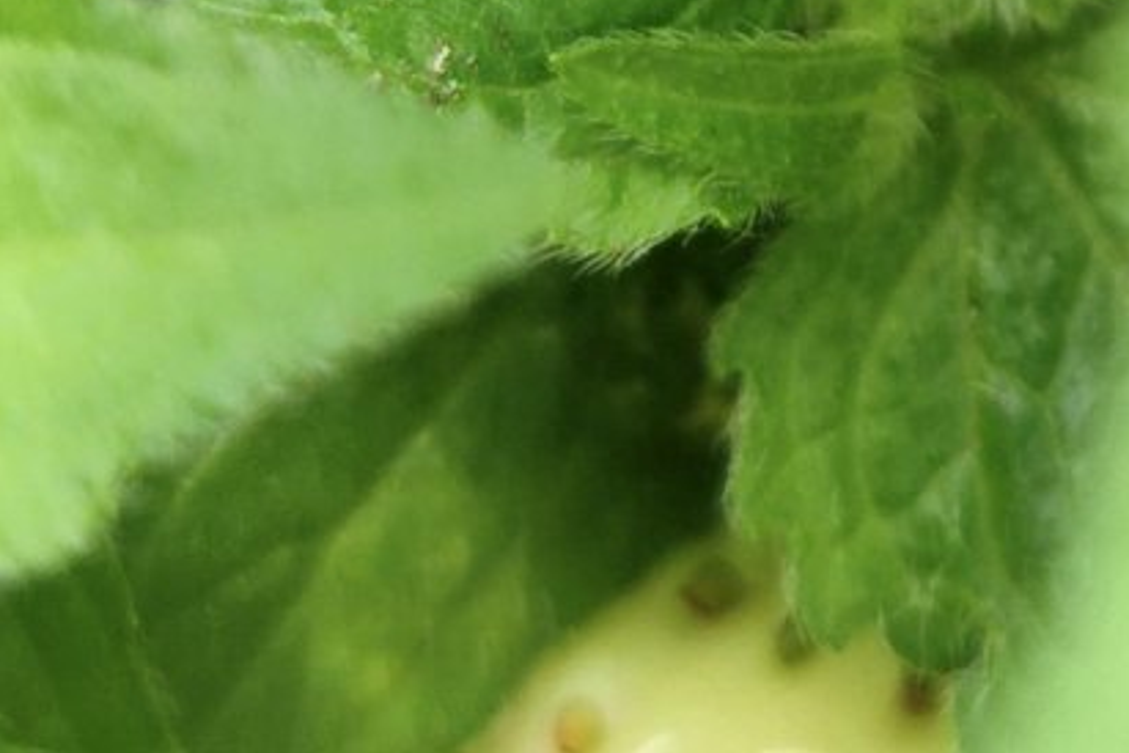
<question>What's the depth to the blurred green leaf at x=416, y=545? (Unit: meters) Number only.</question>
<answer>0.077</answer>
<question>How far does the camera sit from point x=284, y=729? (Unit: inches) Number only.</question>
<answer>3.0</answer>
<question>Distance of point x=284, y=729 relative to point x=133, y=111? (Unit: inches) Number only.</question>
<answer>0.8</answer>
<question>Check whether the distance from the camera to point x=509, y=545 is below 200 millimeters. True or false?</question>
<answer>true</answer>
